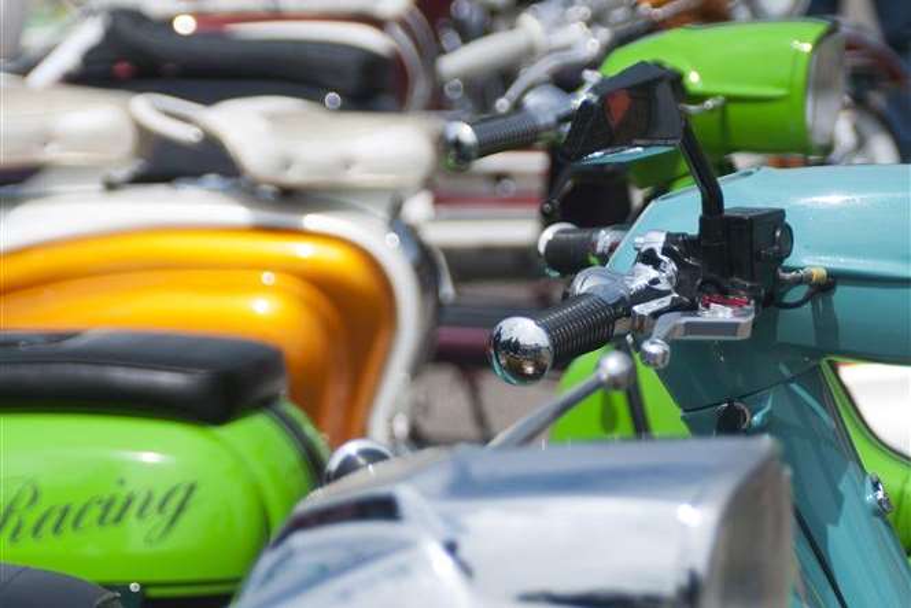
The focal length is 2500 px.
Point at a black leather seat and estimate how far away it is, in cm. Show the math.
Position in the image: (232, 65)
Endpoints: (87, 51), (394, 78)
Size in the image = sqrt((394 - 87)**2 + (78 - 51)**2) = 308 px
Physical size ~ 47.9 cm
Depth = focal length * physical size / size in the image = 2500 * 47.9 / 308 = 388.8 cm
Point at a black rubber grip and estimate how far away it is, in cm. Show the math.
Position in the image: (578, 325)
Endpoints: (549, 336), (622, 310)
Size in the image = sqrt((622 - 549)**2 + (336 - 310)**2) = 77 px
Physical size ~ 5.3 cm
Depth = focal length * physical size / size in the image = 2500 * 5.3 / 77 = 172.1 cm
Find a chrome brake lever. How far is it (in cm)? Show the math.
Position in the image: (694, 330)
Endpoints: (640, 347), (755, 312)
Size in the image = sqrt((755 - 640)**2 + (347 - 312)**2) = 120 px
Physical size ~ 8.4 cm
Depth = focal length * physical size / size in the image = 2500 * 8.4 / 120 = 175.0 cm
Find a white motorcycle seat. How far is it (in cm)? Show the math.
Position in the image: (321, 144)
Endpoints: (195, 122), (434, 158)
Size in the image = sqrt((434 - 195)**2 + (158 - 122)**2) = 242 px
Physical size ~ 30.6 cm
Depth = focal length * physical size / size in the image = 2500 * 30.6 / 242 = 316.1 cm
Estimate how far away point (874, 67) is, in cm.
498.8
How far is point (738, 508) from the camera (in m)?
1.396
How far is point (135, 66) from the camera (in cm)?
397.5
